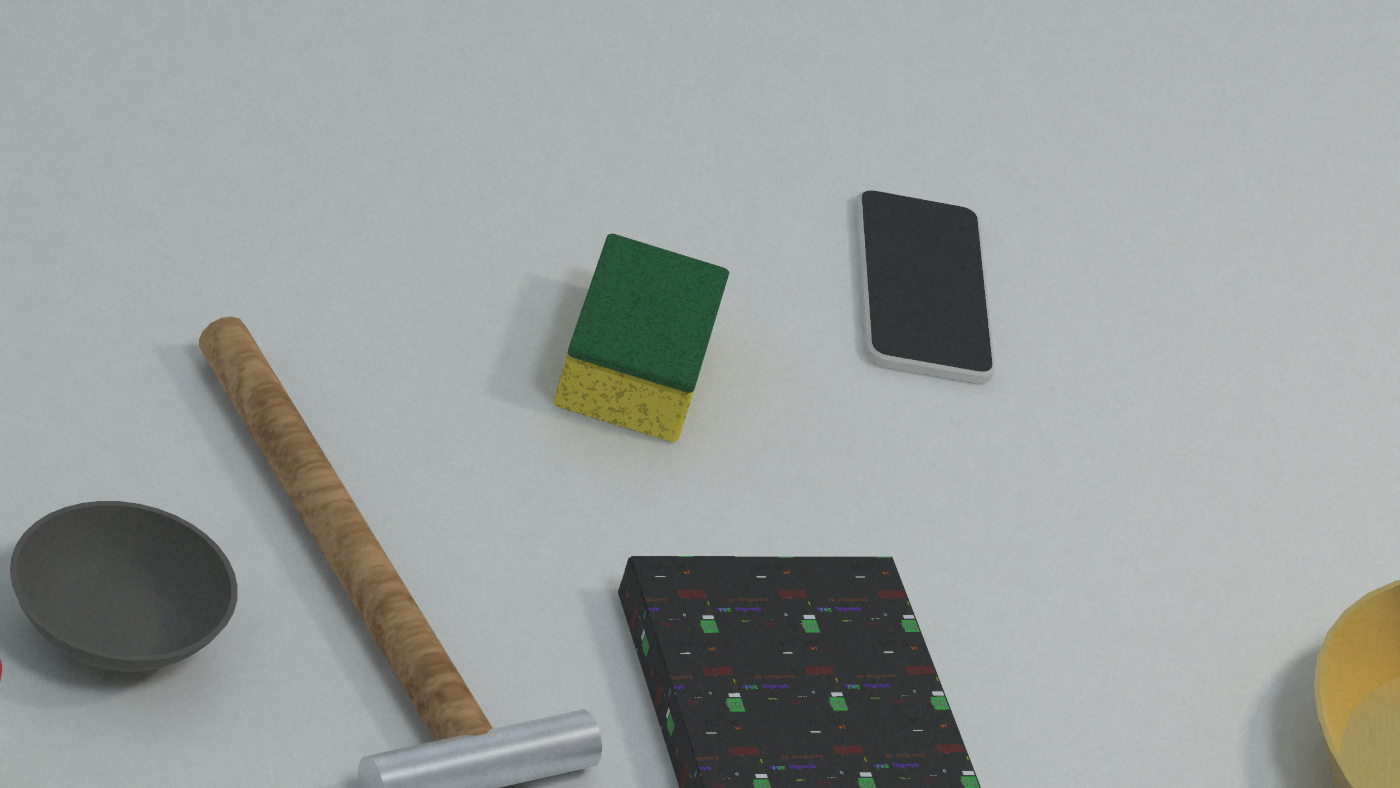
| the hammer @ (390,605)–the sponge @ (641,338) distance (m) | 0.23 |
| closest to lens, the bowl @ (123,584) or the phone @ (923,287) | bowl |
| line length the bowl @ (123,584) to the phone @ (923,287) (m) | 0.51 |
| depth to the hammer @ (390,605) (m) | 1.92 |
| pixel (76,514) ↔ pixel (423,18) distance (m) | 0.50 |
